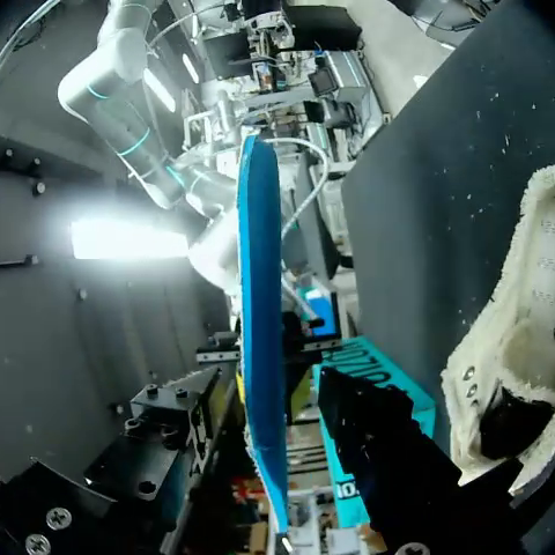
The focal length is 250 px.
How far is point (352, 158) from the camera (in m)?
2.204
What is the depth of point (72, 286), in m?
2.003
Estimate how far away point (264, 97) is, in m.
1.588
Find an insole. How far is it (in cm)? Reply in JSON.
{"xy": [261, 325], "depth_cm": 7.8}
